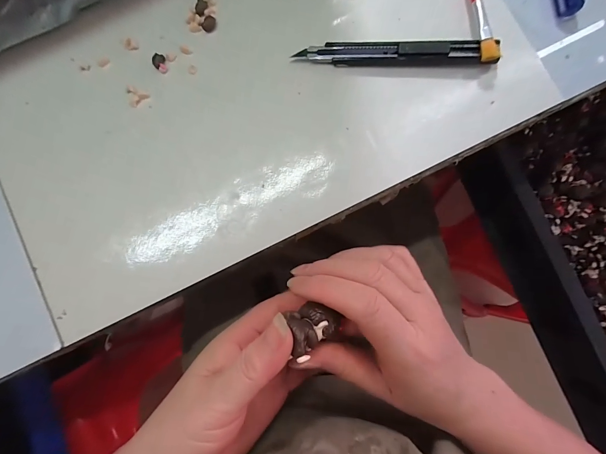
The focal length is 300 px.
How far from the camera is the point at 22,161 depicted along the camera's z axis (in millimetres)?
227

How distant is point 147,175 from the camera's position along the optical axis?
22.1cm

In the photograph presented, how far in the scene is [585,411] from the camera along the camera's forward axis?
17.25 inches

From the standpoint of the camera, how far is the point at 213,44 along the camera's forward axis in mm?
230

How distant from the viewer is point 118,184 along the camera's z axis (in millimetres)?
226

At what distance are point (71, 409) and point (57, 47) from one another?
21.87 inches

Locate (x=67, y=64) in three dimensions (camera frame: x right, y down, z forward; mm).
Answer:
(-180, -125, 229)

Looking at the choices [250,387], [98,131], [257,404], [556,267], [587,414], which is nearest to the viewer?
[250,387]

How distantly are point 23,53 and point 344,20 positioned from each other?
0.810 ft

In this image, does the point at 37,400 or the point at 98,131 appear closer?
the point at 98,131

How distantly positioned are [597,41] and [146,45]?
334mm

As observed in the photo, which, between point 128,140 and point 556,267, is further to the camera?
point 556,267

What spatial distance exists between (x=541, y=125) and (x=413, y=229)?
0.27 metres

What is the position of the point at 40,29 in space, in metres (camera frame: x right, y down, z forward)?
(-0.198, -0.149, 0.226)

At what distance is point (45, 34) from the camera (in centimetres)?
22.8

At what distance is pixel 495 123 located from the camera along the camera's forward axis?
8.44 inches

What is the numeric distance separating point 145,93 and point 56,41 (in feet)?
0.27

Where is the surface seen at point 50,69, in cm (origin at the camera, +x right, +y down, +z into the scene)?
(-19.2, -12.0, 22.8)

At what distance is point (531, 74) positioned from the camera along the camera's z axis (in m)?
0.22

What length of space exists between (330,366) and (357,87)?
19.5 centimetres

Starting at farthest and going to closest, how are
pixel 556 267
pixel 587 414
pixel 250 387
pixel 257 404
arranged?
pixel 587 414 → pixel 556 267 → pixel 257 404 → pixel 250 387

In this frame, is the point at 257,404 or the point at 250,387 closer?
the point at 250,387

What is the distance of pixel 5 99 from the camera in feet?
0.74
